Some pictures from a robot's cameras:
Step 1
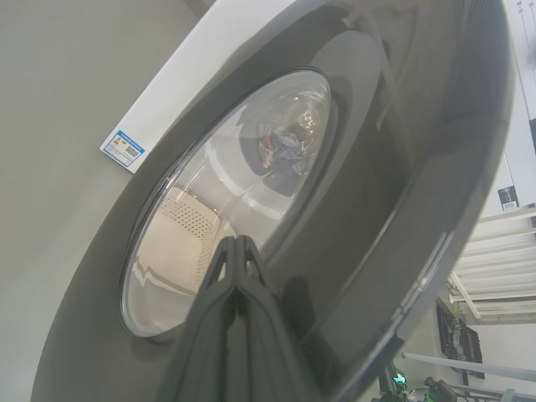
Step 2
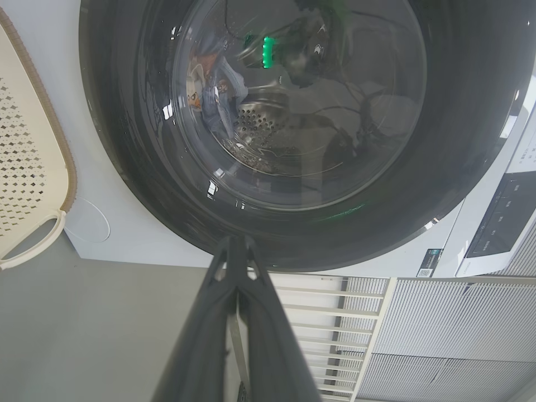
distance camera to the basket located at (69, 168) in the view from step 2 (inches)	14.0
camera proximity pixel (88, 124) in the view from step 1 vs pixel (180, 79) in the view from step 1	pixel (180, 79) in the view from step 1
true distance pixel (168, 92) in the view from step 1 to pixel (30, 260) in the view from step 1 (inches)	15.7
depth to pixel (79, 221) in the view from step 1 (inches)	21.2
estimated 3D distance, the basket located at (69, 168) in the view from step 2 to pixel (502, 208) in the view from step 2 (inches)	23.5
